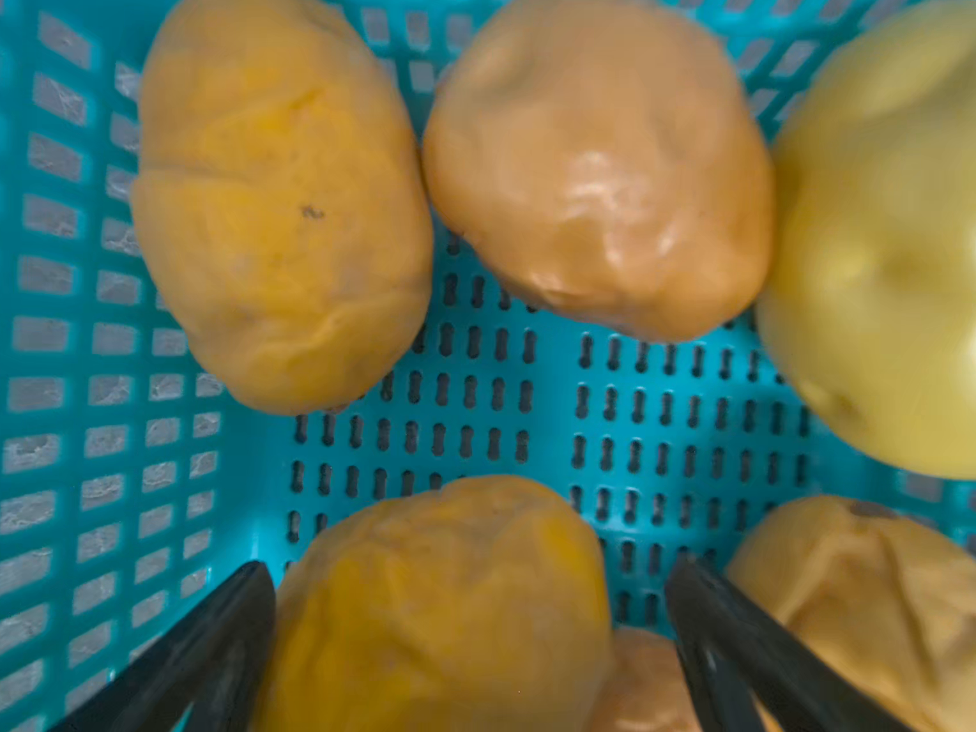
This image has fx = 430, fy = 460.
<question>From the wrist camera's view, which side of the yellow-green potato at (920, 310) faces toward the gripper: left or right?</question>
<answer>left</answer>
<question>Is a left pan the correct fix for the yellow-green potato being off-centre?</question>
<answer>no</answer>
